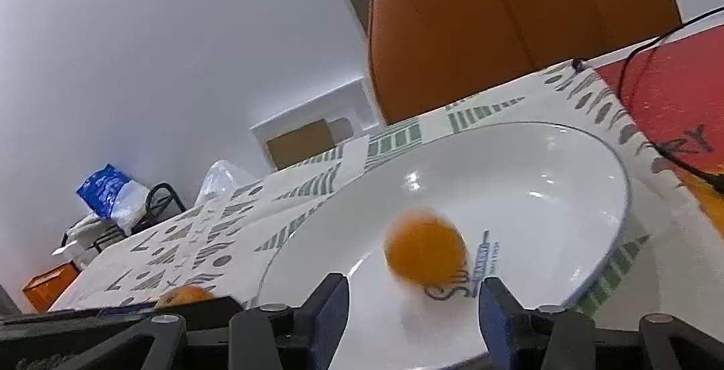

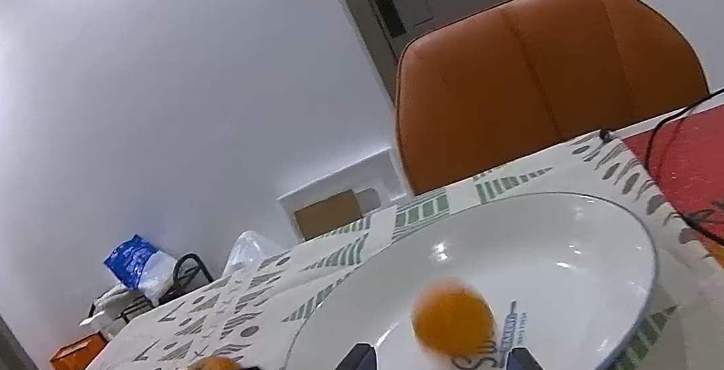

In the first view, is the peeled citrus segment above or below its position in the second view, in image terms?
above
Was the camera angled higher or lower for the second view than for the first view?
higher
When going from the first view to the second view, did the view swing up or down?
up
